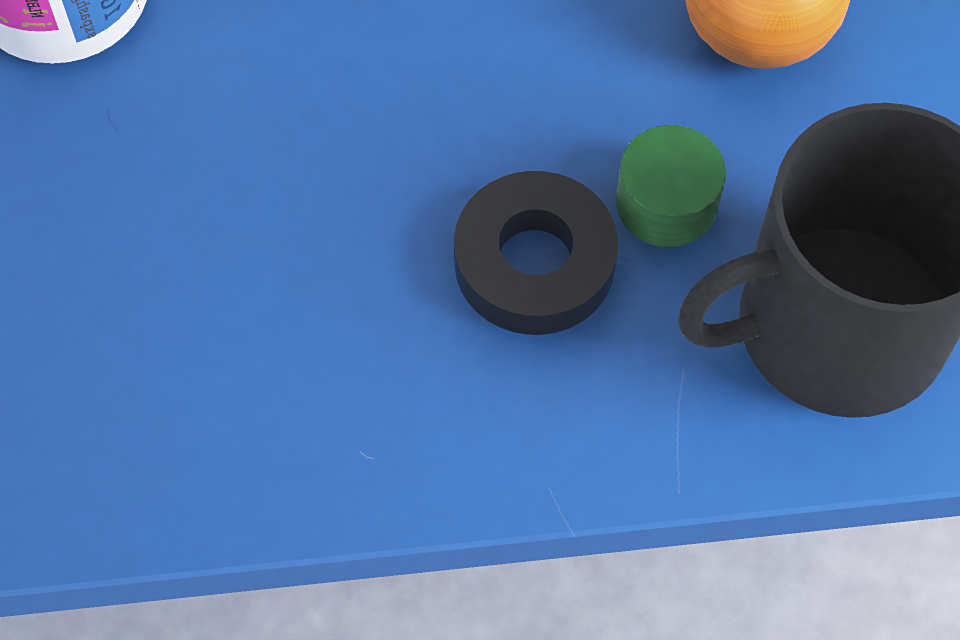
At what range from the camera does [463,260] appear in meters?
0.779

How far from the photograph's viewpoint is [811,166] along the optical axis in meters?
0.740

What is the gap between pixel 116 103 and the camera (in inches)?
32.87

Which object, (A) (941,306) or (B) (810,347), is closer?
(A) (941,306)

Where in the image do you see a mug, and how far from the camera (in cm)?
(865, 241), 80.0 cm

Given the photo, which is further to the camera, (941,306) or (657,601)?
(657,601)

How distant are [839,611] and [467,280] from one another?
102.8cm

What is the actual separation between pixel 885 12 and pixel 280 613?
101.3 centimetres

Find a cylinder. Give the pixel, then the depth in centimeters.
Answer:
(670, 185), 78.3 centimeters

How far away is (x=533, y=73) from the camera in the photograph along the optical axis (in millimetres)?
842

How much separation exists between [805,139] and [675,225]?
9.2 centimetres

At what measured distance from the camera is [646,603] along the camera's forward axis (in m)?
1.704

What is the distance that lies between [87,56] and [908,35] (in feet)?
1.250

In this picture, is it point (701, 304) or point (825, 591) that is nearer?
point (701, 304)

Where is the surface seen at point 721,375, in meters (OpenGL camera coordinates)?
(0.103, -0.024, -0.777)

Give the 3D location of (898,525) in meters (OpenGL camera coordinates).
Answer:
(0.399, -0.196, -1.737)

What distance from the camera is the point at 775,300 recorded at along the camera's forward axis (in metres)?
0.724

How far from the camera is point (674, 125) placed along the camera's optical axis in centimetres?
79.6

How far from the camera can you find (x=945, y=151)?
72.4 centimetres
